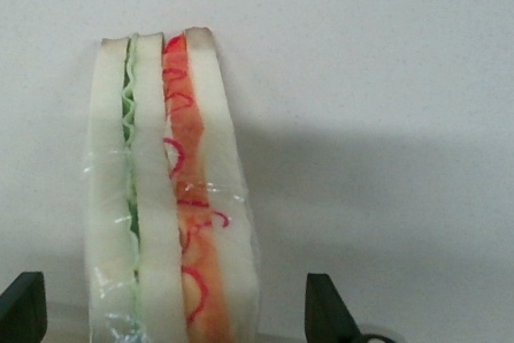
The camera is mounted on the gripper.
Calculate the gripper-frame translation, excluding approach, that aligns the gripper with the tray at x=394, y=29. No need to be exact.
right by 9cm; up by 9cm
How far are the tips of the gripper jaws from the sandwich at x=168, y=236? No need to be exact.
5cm
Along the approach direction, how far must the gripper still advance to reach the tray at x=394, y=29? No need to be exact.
4cm
